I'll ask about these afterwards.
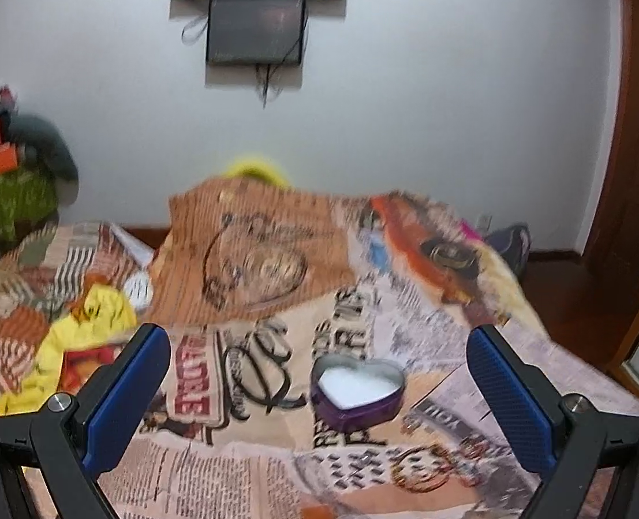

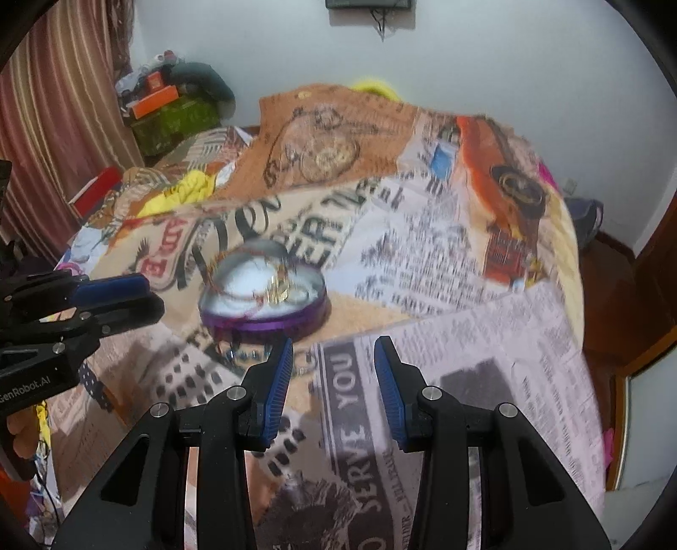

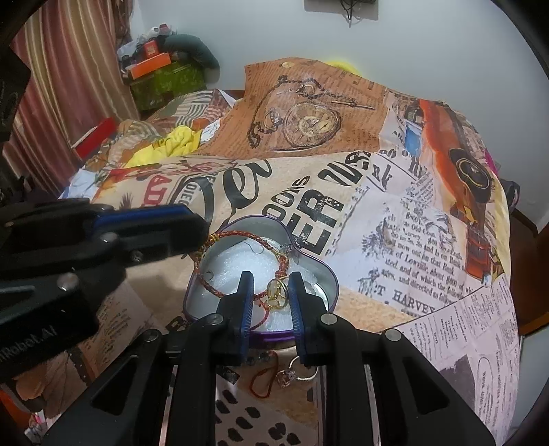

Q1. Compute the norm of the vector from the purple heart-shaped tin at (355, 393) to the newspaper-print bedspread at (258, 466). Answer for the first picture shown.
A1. roughly 12.5 cm

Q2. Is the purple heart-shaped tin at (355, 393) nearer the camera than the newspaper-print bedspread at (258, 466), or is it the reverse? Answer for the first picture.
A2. That's the newspaper-print bedspread.

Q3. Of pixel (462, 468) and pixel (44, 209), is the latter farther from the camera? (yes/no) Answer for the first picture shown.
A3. Yes.

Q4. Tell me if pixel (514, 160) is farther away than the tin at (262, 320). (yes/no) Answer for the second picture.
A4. Yes.

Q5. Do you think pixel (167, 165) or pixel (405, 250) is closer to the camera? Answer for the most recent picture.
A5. The nearer one is pixel (405, 250).

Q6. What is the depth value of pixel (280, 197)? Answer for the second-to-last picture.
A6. Its depth is about 35.1 cm.

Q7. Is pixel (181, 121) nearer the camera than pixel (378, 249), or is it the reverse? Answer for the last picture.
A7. Should be pixel (378, 249).

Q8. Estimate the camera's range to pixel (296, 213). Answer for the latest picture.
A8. Around 20.5 cm.

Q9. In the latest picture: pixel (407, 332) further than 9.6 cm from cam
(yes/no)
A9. Yes.

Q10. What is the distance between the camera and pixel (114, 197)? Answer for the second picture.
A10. Roughly 67.5 cm from the viewpoint.

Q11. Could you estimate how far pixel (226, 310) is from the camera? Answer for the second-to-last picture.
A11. 18.1 cm or so.

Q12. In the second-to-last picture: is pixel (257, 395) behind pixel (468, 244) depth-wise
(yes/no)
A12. No.

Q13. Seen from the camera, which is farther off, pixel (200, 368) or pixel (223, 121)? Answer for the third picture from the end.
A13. Pixel (223, 121) is further away.

